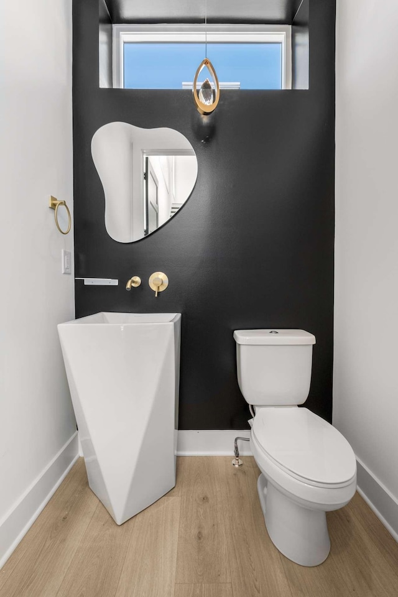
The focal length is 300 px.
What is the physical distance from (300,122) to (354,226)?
0.66m

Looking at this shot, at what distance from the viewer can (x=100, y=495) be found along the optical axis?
1313 millimetres

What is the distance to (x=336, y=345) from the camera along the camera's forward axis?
5.49 ft

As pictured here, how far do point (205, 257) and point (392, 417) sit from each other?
1.11 meters

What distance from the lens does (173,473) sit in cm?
139

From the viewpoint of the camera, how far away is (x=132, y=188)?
167cm

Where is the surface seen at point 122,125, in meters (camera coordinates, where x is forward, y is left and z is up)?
(1.66, 0.42, 0.94)

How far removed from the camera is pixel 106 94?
1.65 meters

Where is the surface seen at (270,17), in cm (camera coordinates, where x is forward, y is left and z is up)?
(178, -42, 164)

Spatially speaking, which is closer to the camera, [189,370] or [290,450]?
[290,450]

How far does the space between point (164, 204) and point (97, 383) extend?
99cm

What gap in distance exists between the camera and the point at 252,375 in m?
1.46

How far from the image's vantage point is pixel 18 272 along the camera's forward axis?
1.18m

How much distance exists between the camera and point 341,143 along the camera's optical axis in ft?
5.30

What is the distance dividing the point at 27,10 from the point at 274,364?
182 centimetres

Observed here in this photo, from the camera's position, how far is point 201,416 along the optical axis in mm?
1704

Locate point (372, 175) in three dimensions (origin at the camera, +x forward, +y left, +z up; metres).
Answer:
(1.34, -0.77, 0.54)

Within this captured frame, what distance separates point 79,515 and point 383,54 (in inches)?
90.2

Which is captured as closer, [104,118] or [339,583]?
[339,583]

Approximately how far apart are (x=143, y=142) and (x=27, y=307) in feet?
3.47

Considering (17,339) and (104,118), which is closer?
(17,339)
